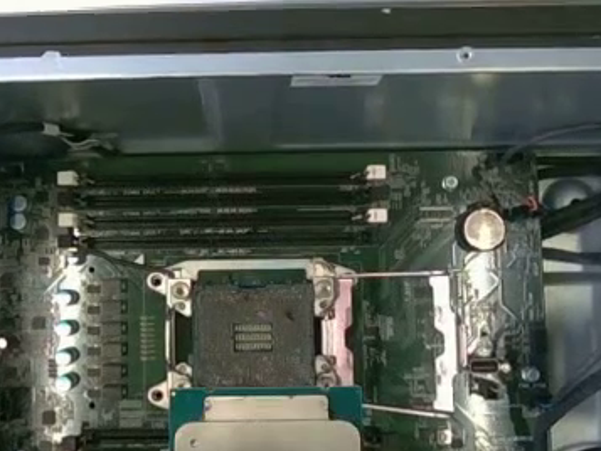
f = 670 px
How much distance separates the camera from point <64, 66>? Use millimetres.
181 mm
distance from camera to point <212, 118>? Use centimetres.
27.8 cm
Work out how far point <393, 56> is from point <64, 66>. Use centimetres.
9.2 cm
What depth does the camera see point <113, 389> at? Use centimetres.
31.1 cm
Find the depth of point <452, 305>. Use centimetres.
33.6 cm
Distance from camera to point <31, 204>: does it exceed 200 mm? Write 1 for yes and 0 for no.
1
